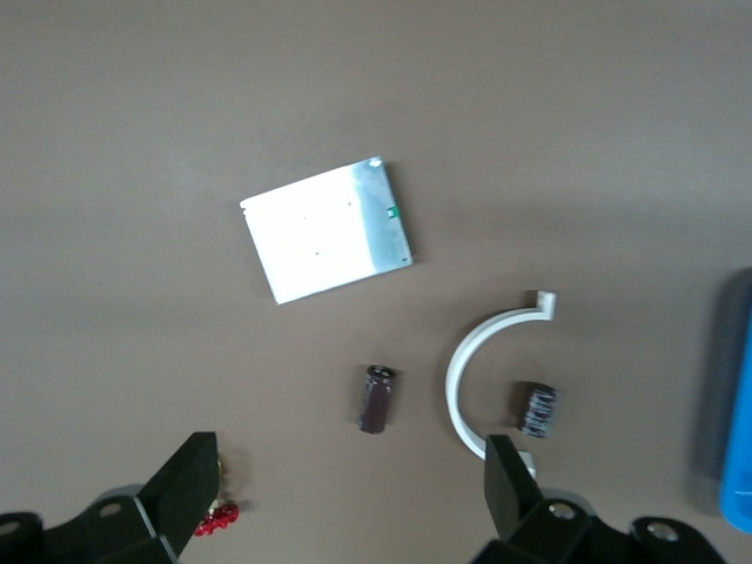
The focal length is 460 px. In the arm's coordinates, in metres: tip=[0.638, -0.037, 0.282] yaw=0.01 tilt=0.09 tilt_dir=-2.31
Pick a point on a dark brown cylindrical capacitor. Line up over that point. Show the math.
Dark brown cylindrical capacitor: pixel (380, 376)
Going straight down, the gripper lands at: (387, 304)
Gap right in the picture ≈ -0.008 m
Gap up in the picture ≈ -0.068 m
Picture right, in the arm's axes = (cos(yaw), sin(yaw)) = (cos(0.01), sin(0.01)) = (1.000, 0.010)
Picture up, in the arm's axes = (-sin(yaw), cos(yaw)) = (-0.010, 1.000)
Move = gap right × picture right + gap up × picture up = -0.008 × (1.000, 0.010) + (-0.068) × (-0.010, 1.000) = (-0.007, -0.068) m
Goal = tip + move = (0.638, -0.037) + (-0.007, -0.068) = (0.631, -0.105) m
Distance to move = √((-0.007)² + (-0.068)²) = 0.068 m
Lined up before the move (within 0.02 m)? 0.068 ≥ 0.02, so no
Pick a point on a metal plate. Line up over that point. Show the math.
Metal plate: pixel (327, 229)
Going straight down, the gripper lands at: (387, 304)
Gap right in the picture ≈ -0.050 m
Gap up in the picture ≈ 0.076 m
Picture right, in the arm's axes = (cos(yaw), sin(yaw)) = (cos(0.01), sin(0.01)) = (1.000, 0.010)
Picture up, in the arm's axes = (-sin(yaw), cos(yaw)) = (-0.010, 1.000)
Move = gap right × picture right + gap up × picture up = -0.050 × (1.000, 0.010) + 0.076 × (-0.010, 1.000) = (-0.051, 0.075) m
Goal = tip + move = (0.638, -0.037) + (-0.051, 0.075) = (0.587, 0.038) m
Distance to move = √((-0.051)² + 0.075²) = 0.091 m
Lined up before the move (within 0.02 m)? 0.091 ≥ 0.02, so no
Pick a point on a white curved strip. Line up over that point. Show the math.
White curved strip: pixel (542, 311)
Going straight down, the gripper lands at: (387, 304)
Gap right in the picture ≈ 0.145 m
Gap up in the picture ≈ -0.003 m
Picture right, in the arm's axes = (cos(yaw), sin(yaw)) = (cos(0.01), sin(0.01)) = (1.000, 0.010)
Picture up, in the arm's axes = (-sin(yaw), cos(yaw)) = (-0.010, 1.000)
Move = gap right × picture right + gap up × picture up = 0.145 × (1.000, 0.010) + (-0.003) × (-0.010, 1.000) = (0.145, -0.002) m
Goal = tip + move = (0.638, -0.037) + (0.145, -0.002) = (0.783, -0.039) m
Distance to move = √(0.145² + (-0.002)²) = 0.145 m
Lined up before the move (within 0.02 m)? 0.145 ≥ 0.02, so no
